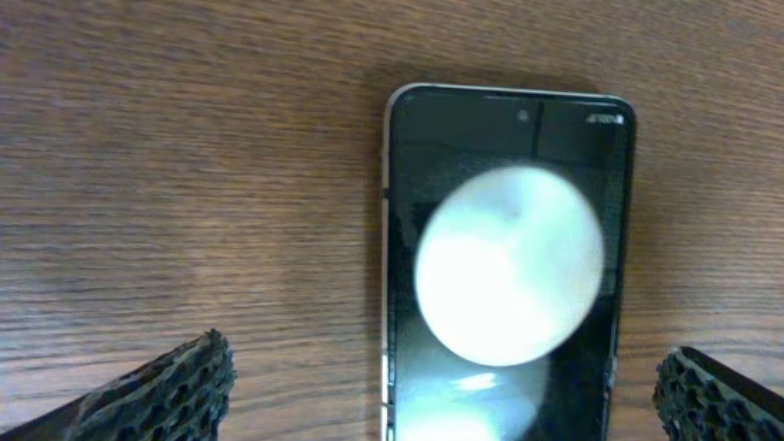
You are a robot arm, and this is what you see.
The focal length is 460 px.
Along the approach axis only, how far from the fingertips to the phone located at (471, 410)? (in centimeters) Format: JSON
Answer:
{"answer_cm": 2.1}
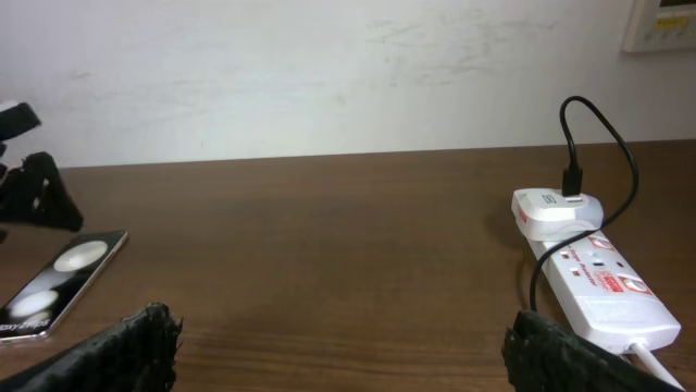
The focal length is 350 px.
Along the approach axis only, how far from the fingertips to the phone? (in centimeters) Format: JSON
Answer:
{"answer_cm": 19.3}
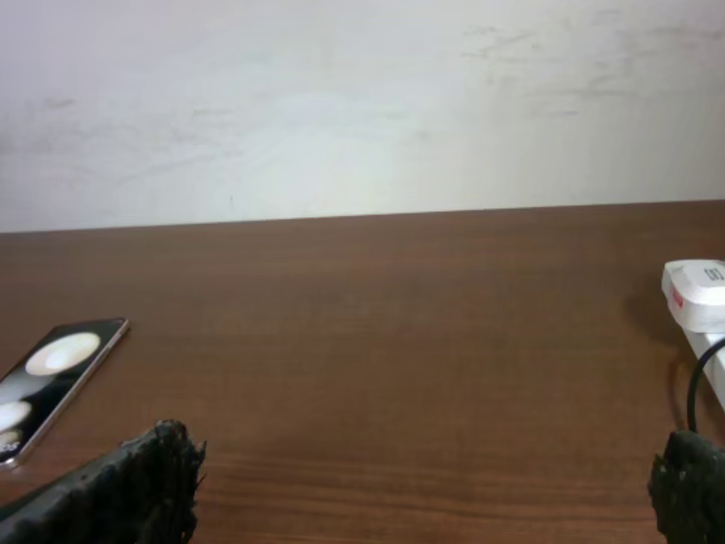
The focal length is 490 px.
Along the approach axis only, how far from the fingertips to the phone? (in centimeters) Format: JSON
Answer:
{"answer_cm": 20.0}
